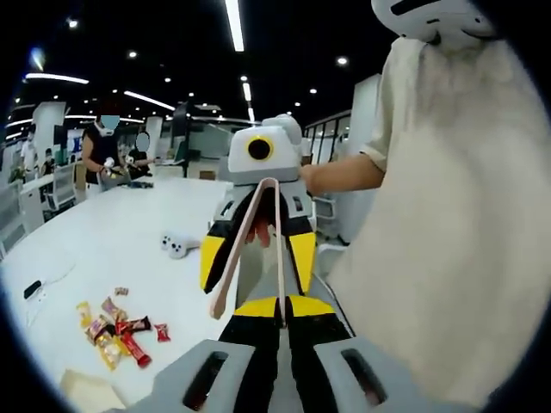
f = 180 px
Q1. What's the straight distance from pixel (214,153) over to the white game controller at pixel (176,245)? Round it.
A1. ~5.0 metres

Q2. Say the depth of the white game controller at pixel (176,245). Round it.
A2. Estimated at 0.5 metres.

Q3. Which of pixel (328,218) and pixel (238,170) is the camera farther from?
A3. pixel (328,218)

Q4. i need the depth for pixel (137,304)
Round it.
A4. 0.3 metres, roughly.

